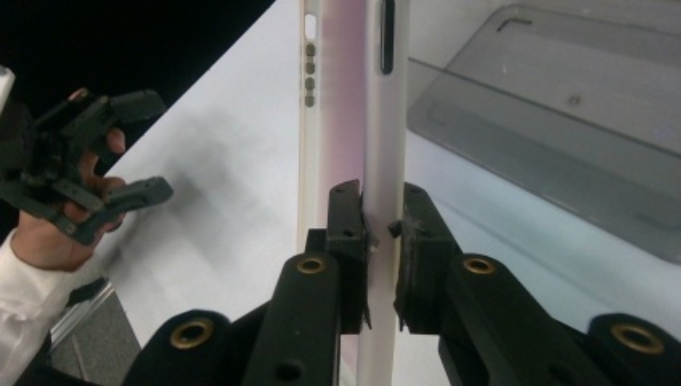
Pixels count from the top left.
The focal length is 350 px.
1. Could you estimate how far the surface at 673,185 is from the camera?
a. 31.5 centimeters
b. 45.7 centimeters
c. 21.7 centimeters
c
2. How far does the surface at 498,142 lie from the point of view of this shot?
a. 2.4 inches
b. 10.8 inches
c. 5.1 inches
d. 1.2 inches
b
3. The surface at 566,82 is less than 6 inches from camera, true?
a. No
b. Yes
a
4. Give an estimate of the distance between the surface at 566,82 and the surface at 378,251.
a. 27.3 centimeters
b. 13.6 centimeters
a
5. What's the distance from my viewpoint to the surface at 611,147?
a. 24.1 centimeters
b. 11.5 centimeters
a
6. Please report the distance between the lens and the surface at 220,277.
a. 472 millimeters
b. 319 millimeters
b
